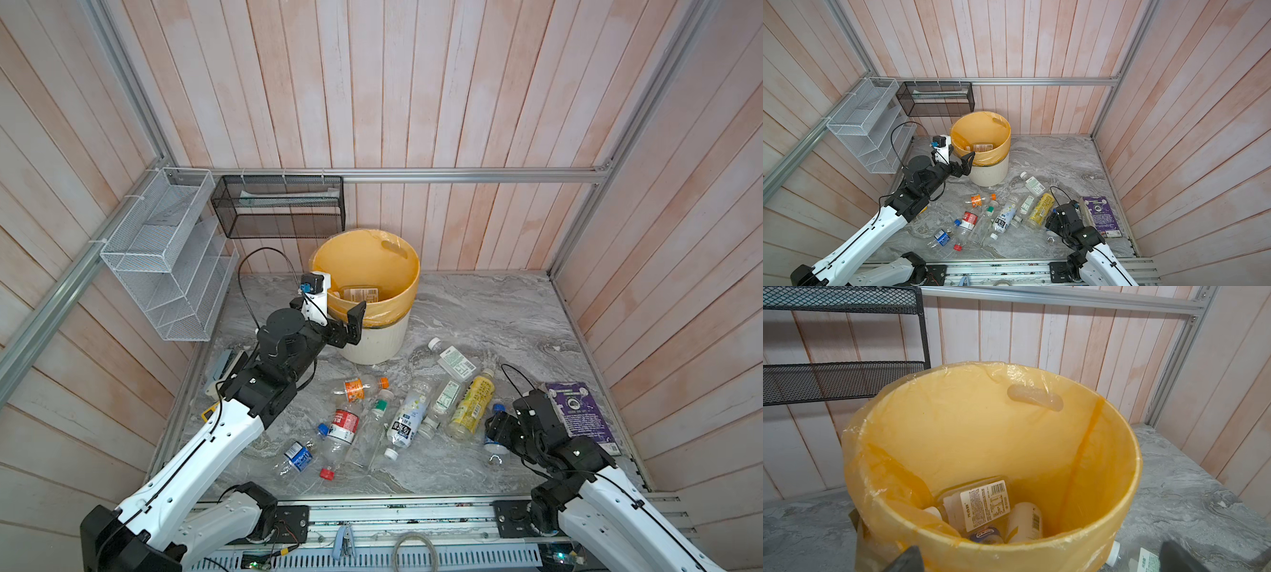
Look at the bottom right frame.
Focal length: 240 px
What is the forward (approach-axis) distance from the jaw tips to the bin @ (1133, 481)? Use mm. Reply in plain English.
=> Approx. 94mm.
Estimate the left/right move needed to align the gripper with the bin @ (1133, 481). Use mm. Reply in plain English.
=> 78mm to the right, roughly.
